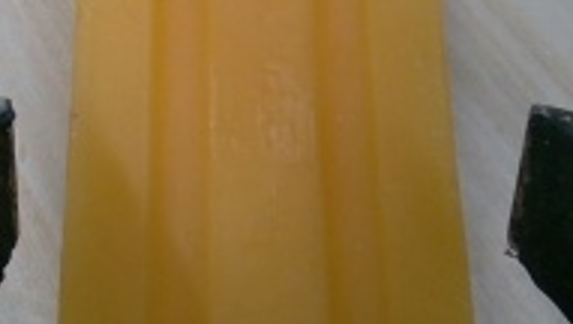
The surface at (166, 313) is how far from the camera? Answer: 11.0 cm from the camera.
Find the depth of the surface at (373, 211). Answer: Close to 11.9 cm.
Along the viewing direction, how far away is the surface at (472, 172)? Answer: 15.5 cm from the camera.
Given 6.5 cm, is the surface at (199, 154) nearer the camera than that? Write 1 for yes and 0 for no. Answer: 0
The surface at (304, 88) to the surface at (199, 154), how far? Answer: I get 2.3 cm.
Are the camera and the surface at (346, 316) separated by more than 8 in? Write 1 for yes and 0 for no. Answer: 0
